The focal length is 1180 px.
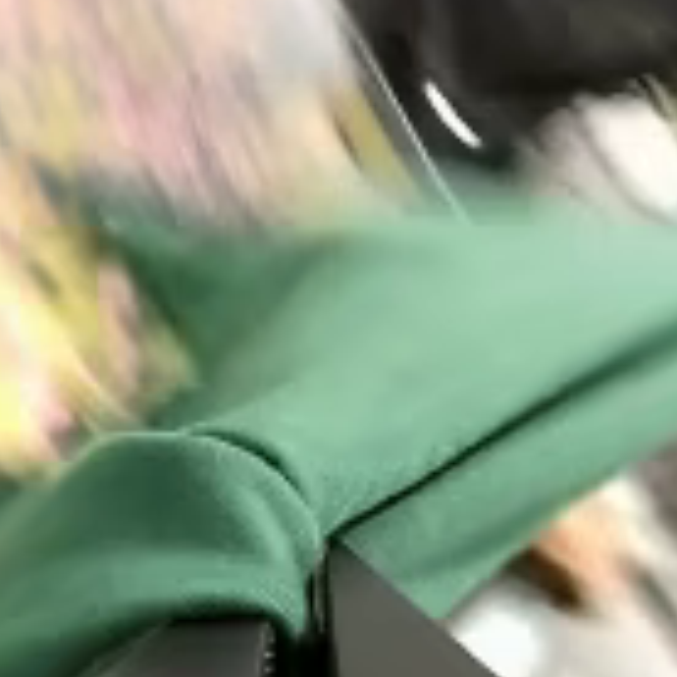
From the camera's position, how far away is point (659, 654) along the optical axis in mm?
1132

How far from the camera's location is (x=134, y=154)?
2.729 ft

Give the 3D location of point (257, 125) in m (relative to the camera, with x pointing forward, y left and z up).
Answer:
(0.984, 0.067, 0.177)

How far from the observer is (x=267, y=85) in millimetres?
1032

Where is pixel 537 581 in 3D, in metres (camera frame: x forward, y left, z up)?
(1.020, -0.172, -0.211)

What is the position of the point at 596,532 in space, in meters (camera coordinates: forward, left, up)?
(1.134, -0.247, -0.187)

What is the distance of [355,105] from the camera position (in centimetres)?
114.8

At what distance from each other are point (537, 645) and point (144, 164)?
50.2 centimetres

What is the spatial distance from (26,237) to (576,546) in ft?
2.00

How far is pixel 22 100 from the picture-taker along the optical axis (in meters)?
0.77

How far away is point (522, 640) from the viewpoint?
95.9cm

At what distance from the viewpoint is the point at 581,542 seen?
1097mm

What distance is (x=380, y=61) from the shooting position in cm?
124.4

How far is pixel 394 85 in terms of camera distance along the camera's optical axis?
4.075ft
